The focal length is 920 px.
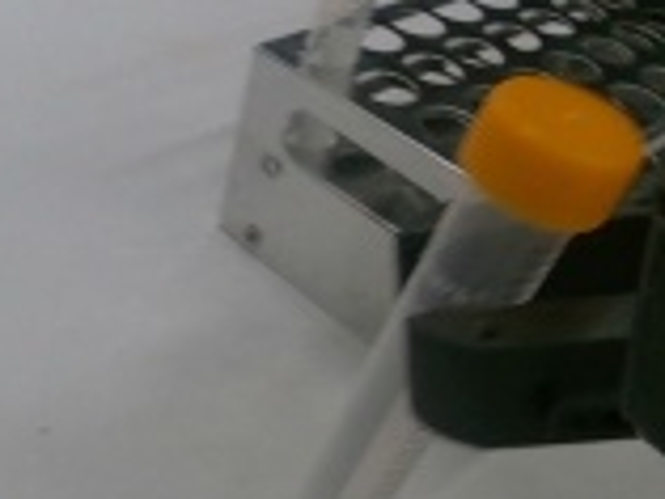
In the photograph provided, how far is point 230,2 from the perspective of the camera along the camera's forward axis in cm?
47.8

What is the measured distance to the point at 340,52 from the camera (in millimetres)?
284

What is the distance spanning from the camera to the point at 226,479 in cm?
24.9

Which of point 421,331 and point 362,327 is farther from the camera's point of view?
point 362,327

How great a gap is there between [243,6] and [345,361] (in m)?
0.247

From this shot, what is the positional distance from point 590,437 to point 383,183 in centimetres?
15.1

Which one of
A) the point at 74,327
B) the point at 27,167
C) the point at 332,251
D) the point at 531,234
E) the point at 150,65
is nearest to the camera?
the point at 531,234

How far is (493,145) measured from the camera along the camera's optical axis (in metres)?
0.124

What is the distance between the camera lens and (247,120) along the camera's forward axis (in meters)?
0.300

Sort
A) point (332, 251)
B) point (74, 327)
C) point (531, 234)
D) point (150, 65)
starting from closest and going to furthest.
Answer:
1. point (531, 234)
2. point (74, 327)
3. point (332, 251)
4. point (150, 65)

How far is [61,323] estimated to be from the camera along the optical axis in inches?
10.91

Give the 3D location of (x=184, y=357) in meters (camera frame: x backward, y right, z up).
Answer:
(-0.279, -0.046, -0.033)

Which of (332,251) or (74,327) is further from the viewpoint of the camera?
(332,251)

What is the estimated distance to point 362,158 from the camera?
11.17 inches

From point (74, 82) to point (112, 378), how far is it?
0.169 meters

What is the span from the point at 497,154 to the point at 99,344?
0.180 m

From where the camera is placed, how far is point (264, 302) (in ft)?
1.005

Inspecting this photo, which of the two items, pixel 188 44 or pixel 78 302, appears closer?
pixel 78 302

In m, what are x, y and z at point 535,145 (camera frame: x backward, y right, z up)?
(-0.121, 0.025, 0.013)

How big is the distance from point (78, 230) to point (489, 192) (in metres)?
0.215

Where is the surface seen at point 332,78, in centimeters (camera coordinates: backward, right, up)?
(-28.2, -0.1, 5.2)

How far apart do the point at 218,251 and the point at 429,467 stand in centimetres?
10.4

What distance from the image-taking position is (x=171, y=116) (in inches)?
14.98
